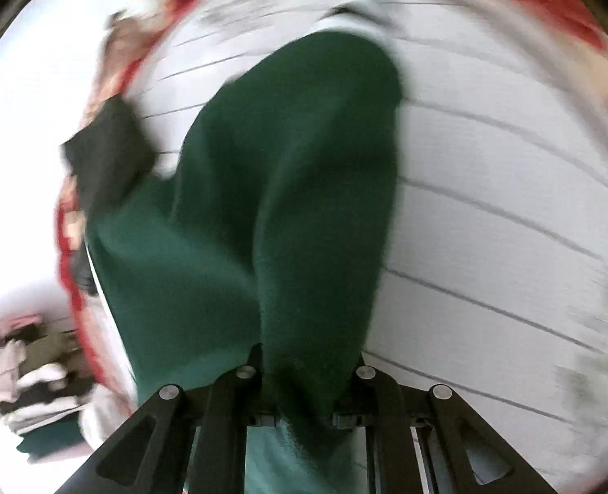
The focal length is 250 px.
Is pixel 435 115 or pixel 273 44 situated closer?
pixel 435 115

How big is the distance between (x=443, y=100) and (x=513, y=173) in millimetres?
60

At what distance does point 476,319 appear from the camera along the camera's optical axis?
0.368 ft

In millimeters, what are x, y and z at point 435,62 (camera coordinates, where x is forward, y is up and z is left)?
(113, 121, -84)

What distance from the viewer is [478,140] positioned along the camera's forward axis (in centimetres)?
10.8

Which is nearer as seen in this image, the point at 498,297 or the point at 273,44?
the point at 498,297

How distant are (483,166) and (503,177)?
0.046ft

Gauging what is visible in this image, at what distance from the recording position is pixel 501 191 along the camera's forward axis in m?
0.105

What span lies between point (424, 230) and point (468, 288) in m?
0.042

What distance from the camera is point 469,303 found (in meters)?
0.115

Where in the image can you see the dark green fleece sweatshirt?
(283, 210)

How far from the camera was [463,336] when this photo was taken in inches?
4.53

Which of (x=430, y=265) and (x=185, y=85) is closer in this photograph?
(x=430, y=265)

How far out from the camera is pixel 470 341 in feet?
0.370

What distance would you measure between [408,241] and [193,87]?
27.0 cm

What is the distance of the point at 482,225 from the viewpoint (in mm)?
113

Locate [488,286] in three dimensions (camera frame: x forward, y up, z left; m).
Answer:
(0.111, -0.021, -0.103)

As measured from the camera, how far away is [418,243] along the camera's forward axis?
13.2cm
